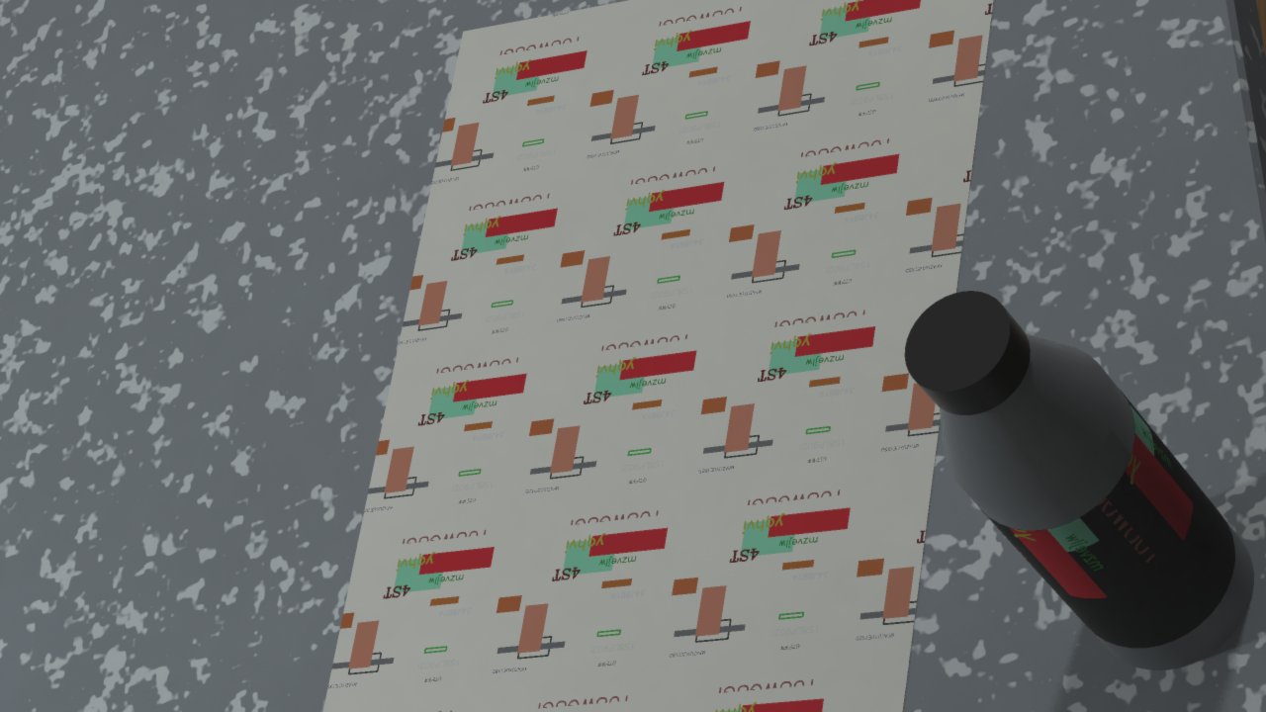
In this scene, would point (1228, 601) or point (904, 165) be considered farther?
point (904, 165)

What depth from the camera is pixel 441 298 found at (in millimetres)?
1311

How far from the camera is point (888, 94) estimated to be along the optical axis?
1.258 metres

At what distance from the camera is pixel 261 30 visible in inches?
56.11

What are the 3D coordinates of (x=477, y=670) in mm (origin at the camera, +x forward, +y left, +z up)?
(1223, 49, -100)

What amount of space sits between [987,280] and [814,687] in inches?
5.59

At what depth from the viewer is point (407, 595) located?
125.2cm

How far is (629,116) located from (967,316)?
0.327 meters

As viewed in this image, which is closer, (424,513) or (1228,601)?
(1228,601)

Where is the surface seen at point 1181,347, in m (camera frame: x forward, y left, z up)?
(1.151, -0.163, 0.003)

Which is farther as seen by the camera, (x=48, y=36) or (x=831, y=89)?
(x=48, y=36)

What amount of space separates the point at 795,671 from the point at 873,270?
0.459 feet

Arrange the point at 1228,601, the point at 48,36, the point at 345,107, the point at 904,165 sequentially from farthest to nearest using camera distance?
the point at 48,36 > the point at 345,107 > the point at 904,165 > the point at 1228,601

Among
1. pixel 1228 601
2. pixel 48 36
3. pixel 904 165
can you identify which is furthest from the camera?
pixel 48 36

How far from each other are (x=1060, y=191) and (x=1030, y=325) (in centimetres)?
4.8

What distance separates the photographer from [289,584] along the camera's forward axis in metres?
1.281

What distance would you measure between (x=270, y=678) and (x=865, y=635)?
219 millimetres

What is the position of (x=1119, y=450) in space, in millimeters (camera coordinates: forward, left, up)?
(1026, -129, -25)

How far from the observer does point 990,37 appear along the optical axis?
4.098ft

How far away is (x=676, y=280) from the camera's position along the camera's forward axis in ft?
4.145

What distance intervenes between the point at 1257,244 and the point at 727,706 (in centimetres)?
21.1

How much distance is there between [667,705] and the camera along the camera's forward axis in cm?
117.9

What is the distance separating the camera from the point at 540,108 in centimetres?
133.3
